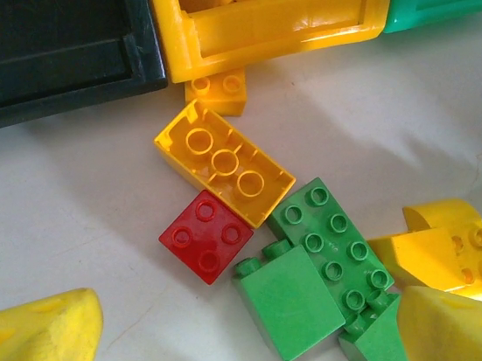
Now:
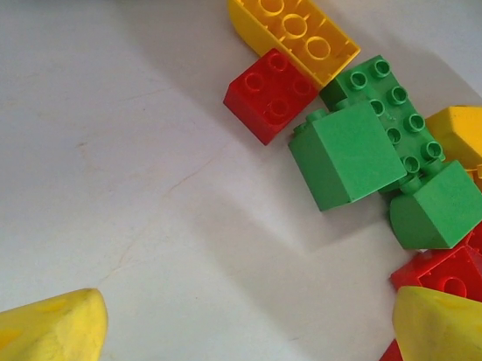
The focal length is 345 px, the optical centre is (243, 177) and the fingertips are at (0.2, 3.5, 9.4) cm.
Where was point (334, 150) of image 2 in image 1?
[265, 308]
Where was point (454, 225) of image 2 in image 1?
out of view
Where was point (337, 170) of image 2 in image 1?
[268, 330]
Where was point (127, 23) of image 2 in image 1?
[59, 169]
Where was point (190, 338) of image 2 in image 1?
out of view
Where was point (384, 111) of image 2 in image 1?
[323, 244]
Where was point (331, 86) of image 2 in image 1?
[269, 217]
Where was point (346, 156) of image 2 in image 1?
[278, 314]
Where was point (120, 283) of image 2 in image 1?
out of view
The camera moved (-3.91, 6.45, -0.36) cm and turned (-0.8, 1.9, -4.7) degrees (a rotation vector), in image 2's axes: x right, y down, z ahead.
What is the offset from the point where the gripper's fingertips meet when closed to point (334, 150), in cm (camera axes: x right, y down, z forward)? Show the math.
Match in image 1: (265, 308)
Lens distortion: small
With the camera's turn undone = (265, 308) rotated by (0.8, -1.9, 4.7) degrees = (243, 303)
Parallax in y = 303 - 150 = 153 px
Pixels from centre = 303 - 177 = 126 px
Depth = (focal length * move down - pixels from centre * move ahead) / parallax = (345 * 6.45 - 126 * (-0.36)) / 153 = (2225.25 - (-45.36)) / 153 = 2270.61 / 153 = 14.8 cm
Right of the camera = (x - centre x) * depth / focal length = (334 - 243) * 14.8 / 345 = 3.9 cm
Down from the camera = (y - centre y) * depth / focal length = (150 - 177) * 14.8 / 345 = -1.2 cm
Offset = (right, down, depth) - fingertips = (3.9, -1.2, 14.8) - (0.2, 3.5, 9.4) = (3.7, -4.7, 5.4) cm
Would the fingertips close on that exact spot? no
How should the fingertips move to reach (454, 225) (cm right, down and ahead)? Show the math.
Match in image 1: out of view, so can't triangulate
Estimated depth ≈ 15.2 cm
Right of the camera = (x - centre x) * depth / focal length = (454 - 243) * 15.2 / 345 = 9.3 cm
Down from the camera = (y - centre y) * depth / focal length = (225 - 177) * 15.2 / 345 = 2.1 cm
Offset = (right, down, depth) - fingertips = (9.3, 2.1, 15.2) - (0.2, 3.5, 9.4) = (9.1, -1.4, 5.8) cm
Would the fingertips close on that exact spot? no
